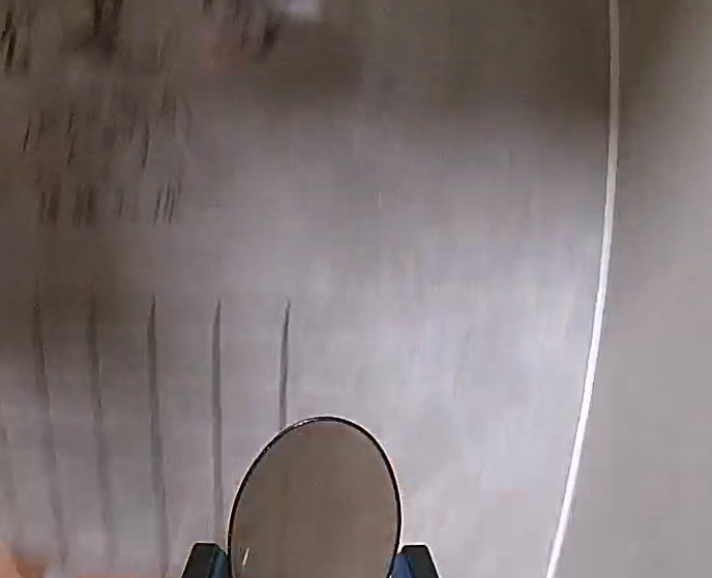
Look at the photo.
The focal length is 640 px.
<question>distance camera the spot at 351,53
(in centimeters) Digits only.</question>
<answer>34.3</answer>
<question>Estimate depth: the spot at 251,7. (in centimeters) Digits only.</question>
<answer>34.0</answer>
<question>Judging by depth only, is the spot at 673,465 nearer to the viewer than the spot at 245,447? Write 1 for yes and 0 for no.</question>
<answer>1</answer>
